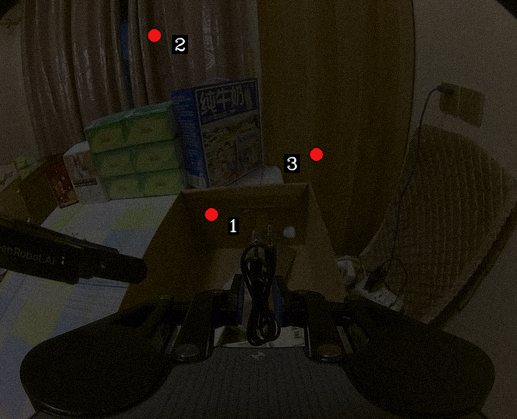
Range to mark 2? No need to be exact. It's 1012 millimeters away.
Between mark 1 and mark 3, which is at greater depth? It's mark 3.
